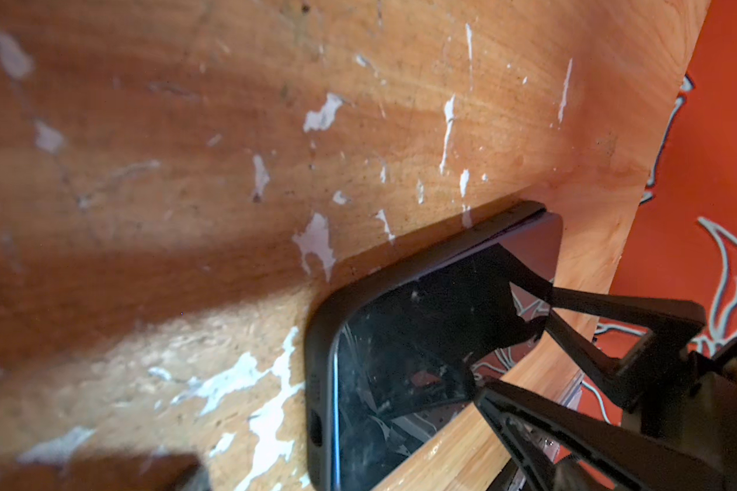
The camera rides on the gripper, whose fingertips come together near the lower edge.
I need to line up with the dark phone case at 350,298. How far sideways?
left by 0.6 centimetres

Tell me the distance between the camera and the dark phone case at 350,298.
11.0 centimetres

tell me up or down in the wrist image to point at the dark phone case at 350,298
up

